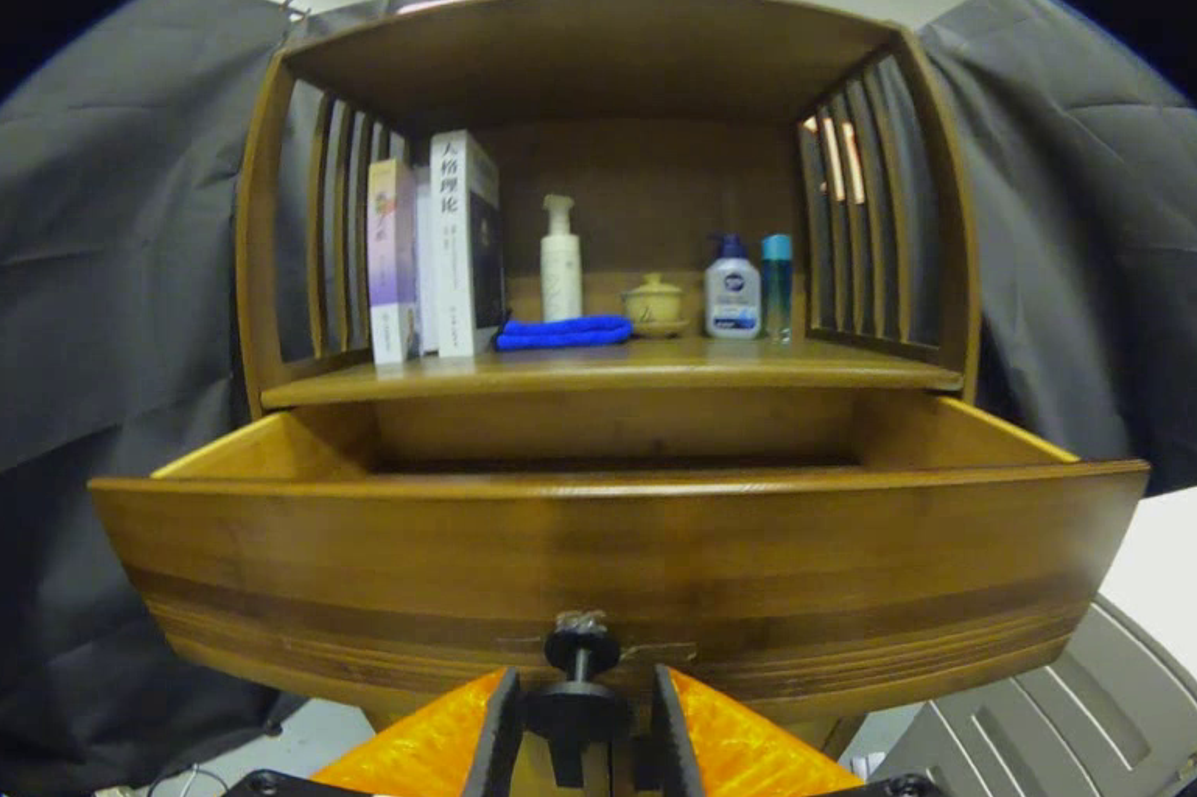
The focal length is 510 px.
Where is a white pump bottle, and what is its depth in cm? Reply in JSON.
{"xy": [561, 262], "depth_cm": 49.9}
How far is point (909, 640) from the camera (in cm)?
16.2
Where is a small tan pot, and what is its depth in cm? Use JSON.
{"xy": [657, 307], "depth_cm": 51.7}
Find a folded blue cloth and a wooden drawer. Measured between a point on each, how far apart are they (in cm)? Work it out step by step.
Folded blue cloth: pixel (561, 335), depth: about 47.1 cm
Wooden drawer: pixel (623, 550), depth: about 15.1 cm
Difference in the image plane: about 18.5 cm
Depth difference = 47.1 - 15.1 = 32.0 cm
Total distance = sqrt(difference in the image plane^2 + depth difference^2) = sqrt(18.5^2 + 32.0^2) = 37.0 cm
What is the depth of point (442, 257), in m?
0.410
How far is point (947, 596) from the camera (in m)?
0.154
